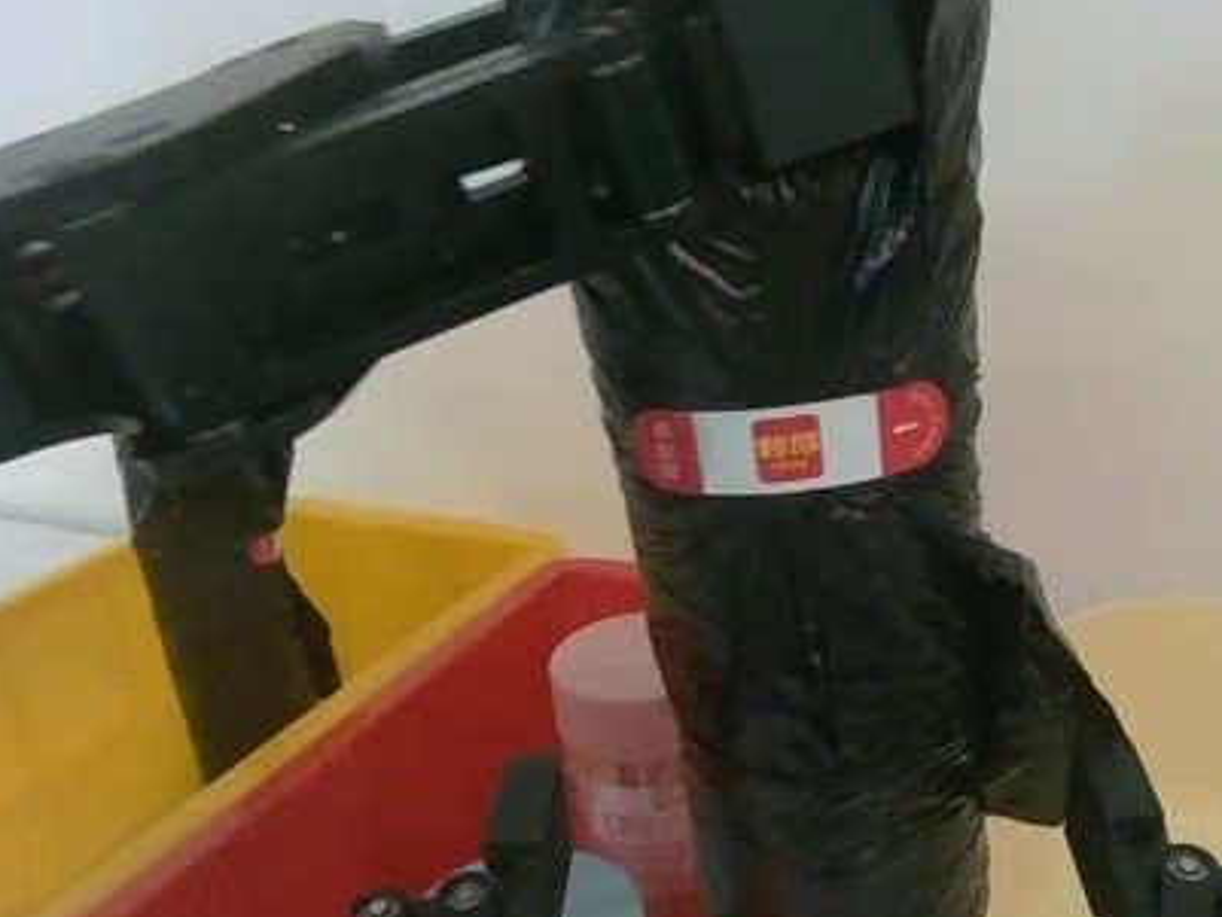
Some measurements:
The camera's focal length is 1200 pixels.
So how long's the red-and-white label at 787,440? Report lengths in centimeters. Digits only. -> 3.6
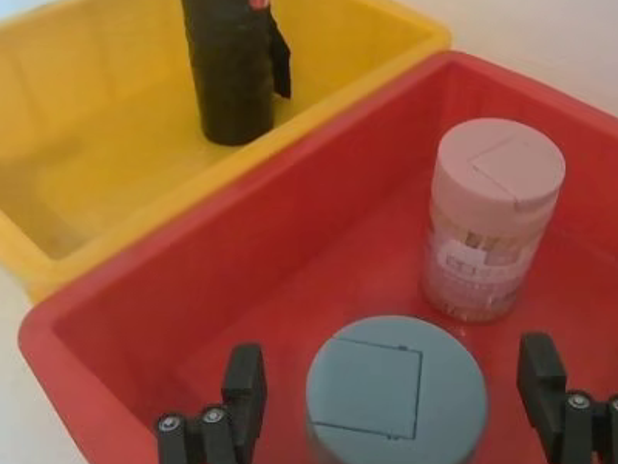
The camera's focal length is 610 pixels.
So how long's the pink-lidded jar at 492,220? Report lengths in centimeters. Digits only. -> 8.8
